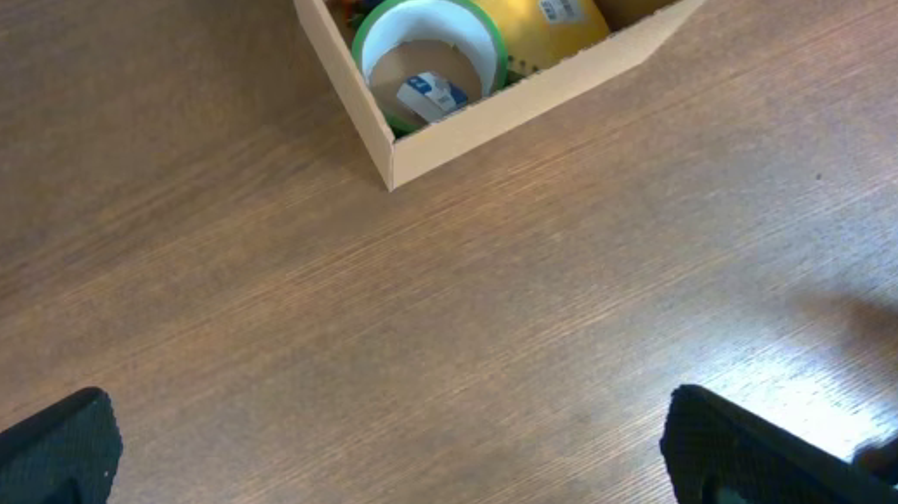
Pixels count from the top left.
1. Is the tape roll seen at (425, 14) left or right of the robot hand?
right
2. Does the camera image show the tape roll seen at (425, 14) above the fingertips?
yes
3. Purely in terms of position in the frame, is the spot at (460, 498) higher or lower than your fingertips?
lower
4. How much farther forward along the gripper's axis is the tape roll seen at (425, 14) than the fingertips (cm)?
approx. 29 centimeters
